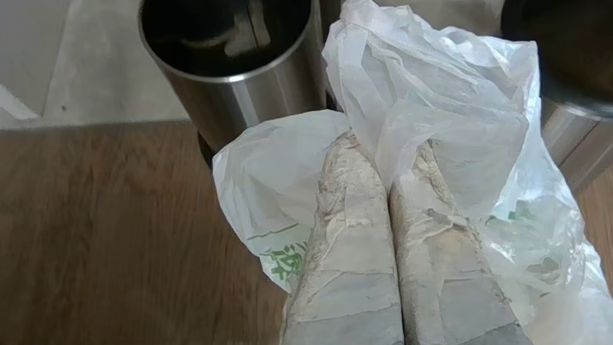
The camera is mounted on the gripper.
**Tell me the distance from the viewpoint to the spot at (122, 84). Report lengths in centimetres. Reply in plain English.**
Measured from the camera, the spot at (122, 84) is 88 centimetres away.

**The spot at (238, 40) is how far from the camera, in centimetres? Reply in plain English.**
From the viewpoint of this photo, the spot at (238, 40) is 70 centimetres away.

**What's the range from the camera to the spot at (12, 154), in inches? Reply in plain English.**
From where the picture was taken, the spot at (12, 154) is about 33 inches away.

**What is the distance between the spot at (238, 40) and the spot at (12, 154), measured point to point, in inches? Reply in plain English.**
The spot at (12, 154) lies at a distance from the spot at (238, 40) of about 18 inches.

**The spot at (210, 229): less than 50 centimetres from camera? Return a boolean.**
False

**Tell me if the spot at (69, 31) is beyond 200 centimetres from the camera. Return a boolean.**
False

